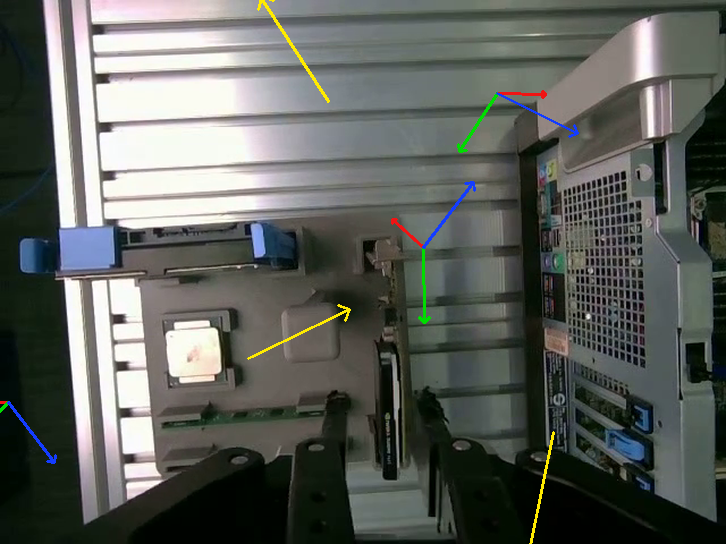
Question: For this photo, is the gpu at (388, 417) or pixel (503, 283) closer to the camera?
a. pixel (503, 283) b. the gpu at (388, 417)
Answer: b

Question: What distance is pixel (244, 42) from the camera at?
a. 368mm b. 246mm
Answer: a

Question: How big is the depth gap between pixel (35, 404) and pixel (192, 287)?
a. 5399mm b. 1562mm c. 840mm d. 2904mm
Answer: c

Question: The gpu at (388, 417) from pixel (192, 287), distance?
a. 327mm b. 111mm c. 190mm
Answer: c

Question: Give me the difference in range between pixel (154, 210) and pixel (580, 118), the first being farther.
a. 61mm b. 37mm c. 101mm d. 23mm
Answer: c

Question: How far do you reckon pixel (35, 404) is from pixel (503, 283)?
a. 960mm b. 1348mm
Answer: b

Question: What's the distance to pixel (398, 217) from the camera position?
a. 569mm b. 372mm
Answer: b

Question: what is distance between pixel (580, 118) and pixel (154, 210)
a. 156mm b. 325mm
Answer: b

